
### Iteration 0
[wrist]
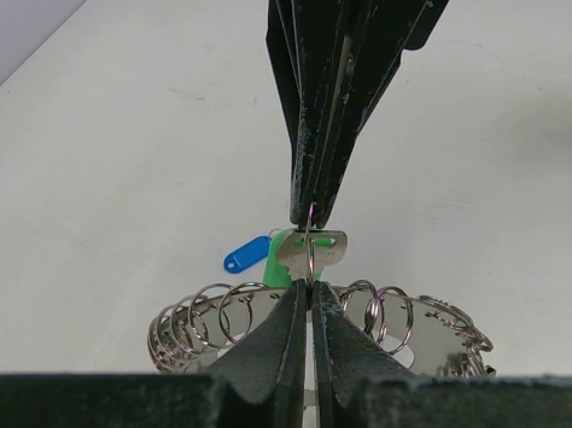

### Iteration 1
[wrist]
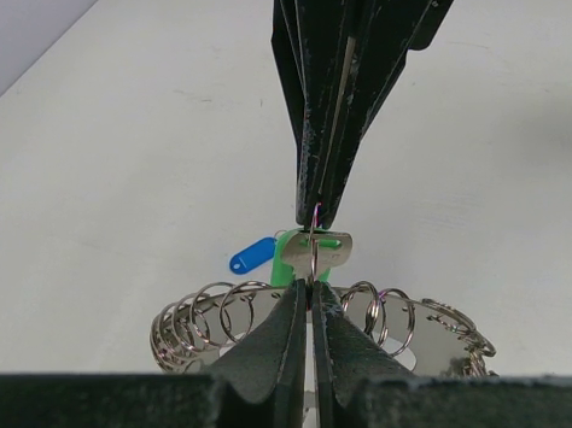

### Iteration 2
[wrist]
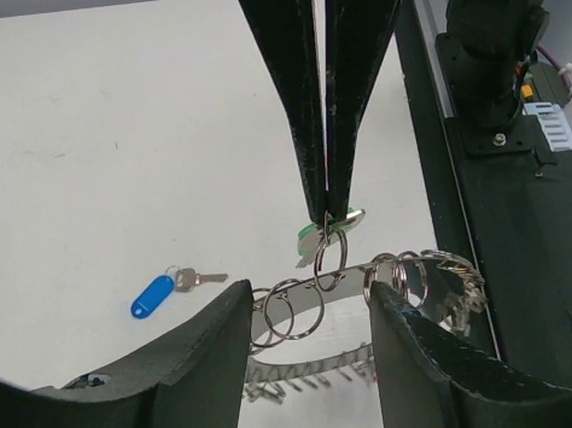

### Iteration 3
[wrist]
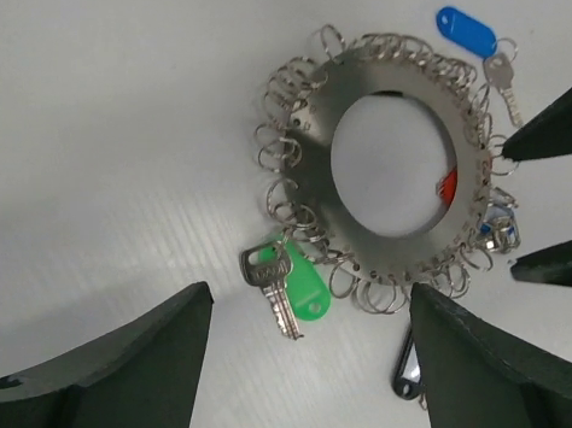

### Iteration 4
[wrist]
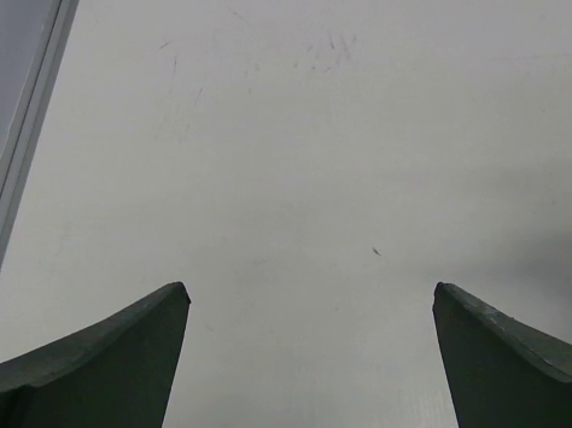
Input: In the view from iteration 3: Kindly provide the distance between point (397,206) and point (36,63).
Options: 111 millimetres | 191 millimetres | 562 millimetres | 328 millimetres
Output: 191 millimetres
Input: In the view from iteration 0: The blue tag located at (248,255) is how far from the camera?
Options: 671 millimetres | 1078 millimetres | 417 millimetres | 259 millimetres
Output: 417 millimetres
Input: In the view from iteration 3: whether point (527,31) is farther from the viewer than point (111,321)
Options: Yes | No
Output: Yes
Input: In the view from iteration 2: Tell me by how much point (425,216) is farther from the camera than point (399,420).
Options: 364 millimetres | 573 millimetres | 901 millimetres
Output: 364 millimetres
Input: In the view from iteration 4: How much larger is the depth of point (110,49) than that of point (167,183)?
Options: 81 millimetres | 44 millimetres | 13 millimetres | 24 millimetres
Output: 81 millimetres
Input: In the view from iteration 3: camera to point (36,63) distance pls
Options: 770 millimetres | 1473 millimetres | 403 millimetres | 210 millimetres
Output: 210 millimetres
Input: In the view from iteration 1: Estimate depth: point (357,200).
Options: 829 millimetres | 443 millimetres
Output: 443 millimetres
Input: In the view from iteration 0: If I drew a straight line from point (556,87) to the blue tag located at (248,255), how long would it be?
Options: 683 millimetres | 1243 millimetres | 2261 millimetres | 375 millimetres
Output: 375 millimetres
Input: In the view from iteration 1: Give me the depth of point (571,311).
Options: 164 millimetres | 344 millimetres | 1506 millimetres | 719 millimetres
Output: 344 millimetres
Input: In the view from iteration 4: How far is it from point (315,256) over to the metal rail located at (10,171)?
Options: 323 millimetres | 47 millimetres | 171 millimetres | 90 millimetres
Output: 323 millimetres
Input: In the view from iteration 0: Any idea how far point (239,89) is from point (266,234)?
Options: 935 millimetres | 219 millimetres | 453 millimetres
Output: 219 millimetres
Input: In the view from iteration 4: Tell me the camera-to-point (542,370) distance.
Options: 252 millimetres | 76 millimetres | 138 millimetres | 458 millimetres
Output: 76 millimetres
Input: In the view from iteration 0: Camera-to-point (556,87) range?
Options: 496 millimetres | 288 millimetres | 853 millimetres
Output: 496 millimetres
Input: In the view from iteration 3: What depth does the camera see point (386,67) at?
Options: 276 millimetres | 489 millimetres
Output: 276 millimetres
